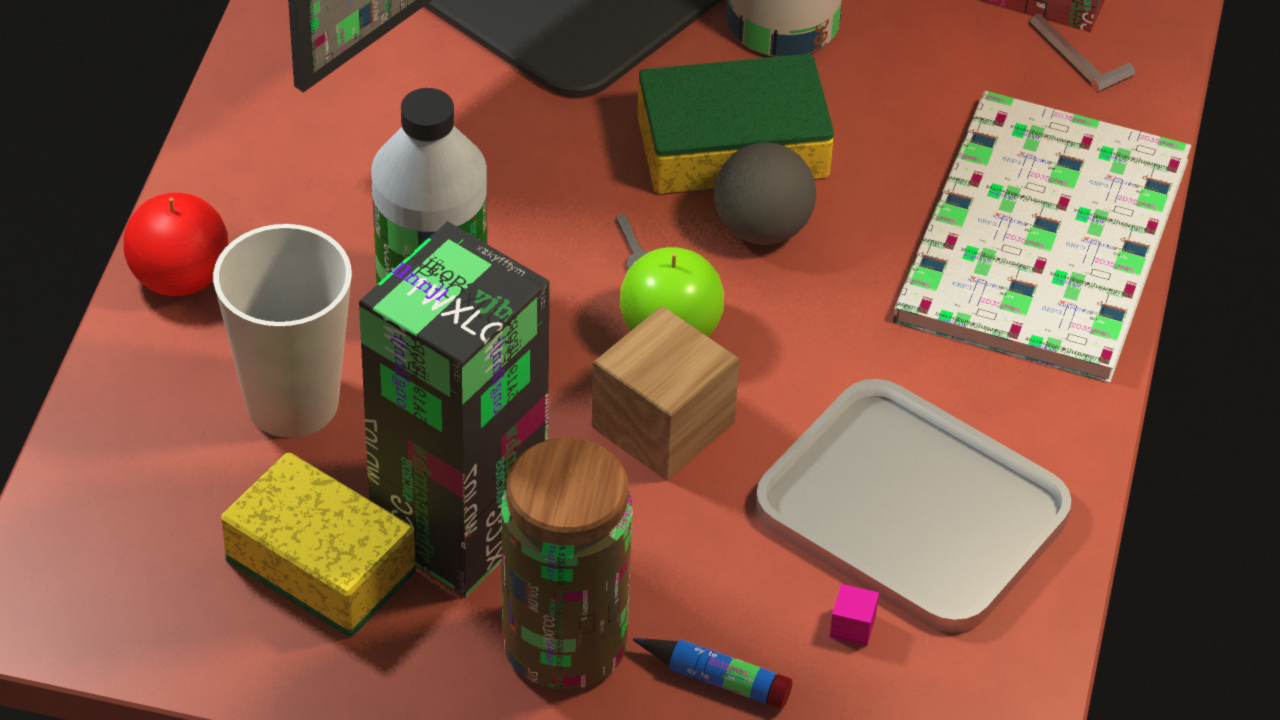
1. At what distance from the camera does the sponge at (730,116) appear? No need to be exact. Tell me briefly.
2.2 metres or so.
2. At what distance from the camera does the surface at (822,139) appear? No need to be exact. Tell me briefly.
2.2 metres or so.
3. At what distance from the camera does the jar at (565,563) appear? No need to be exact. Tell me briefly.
1.8 metres or so.
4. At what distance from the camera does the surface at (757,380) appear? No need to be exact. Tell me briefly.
2.1 metres or so.
